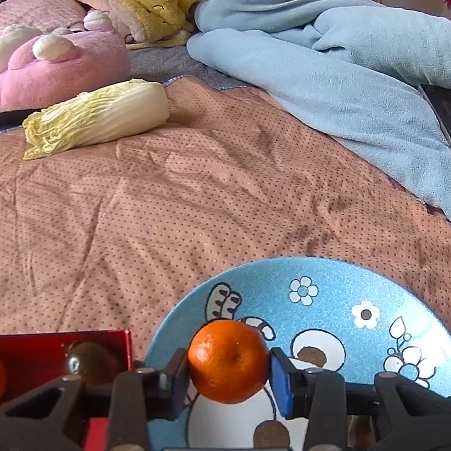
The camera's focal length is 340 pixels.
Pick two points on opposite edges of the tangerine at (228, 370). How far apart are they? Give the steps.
True size ≈ 3.7 cm
Opposite edges: (228, 320), (228, 404)
Apparent size = 404 − 320 = 84 px
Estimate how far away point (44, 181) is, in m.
0.35
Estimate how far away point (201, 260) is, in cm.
27.2
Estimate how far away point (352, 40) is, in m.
0.42
